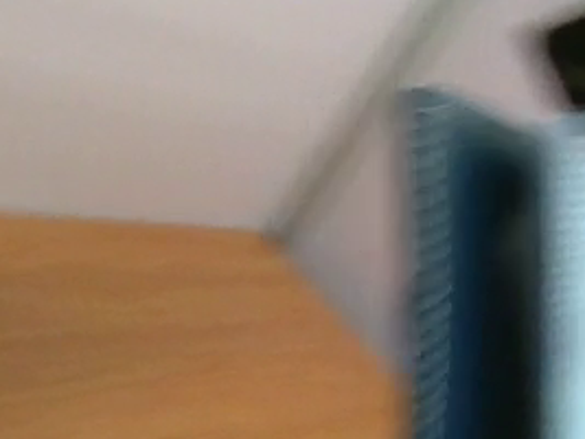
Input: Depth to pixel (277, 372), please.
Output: approx. 76.6 cm
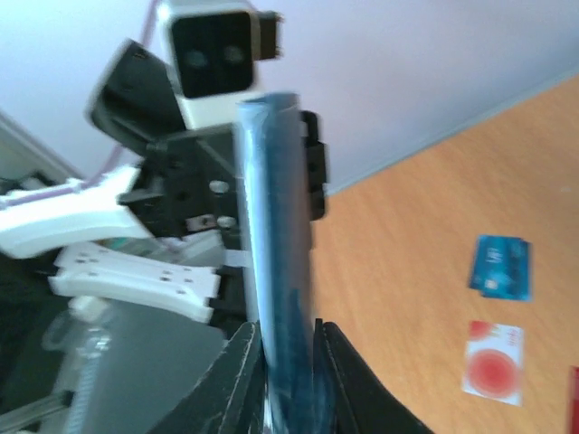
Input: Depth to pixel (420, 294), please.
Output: approx. 49.3 cm
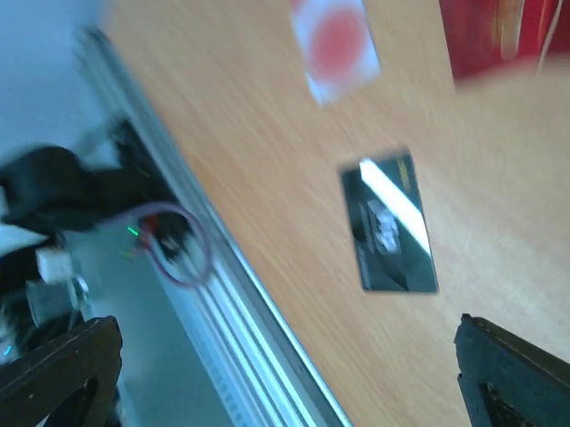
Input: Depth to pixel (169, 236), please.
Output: approx. 42.2 cm
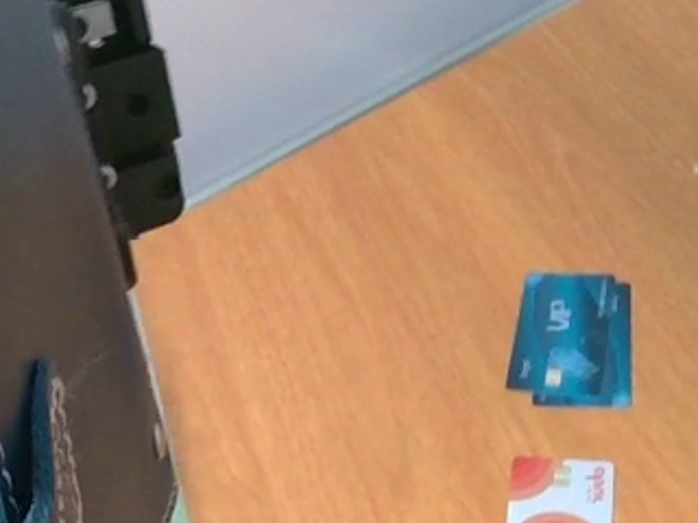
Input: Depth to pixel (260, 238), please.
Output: approx. 67.9 cm
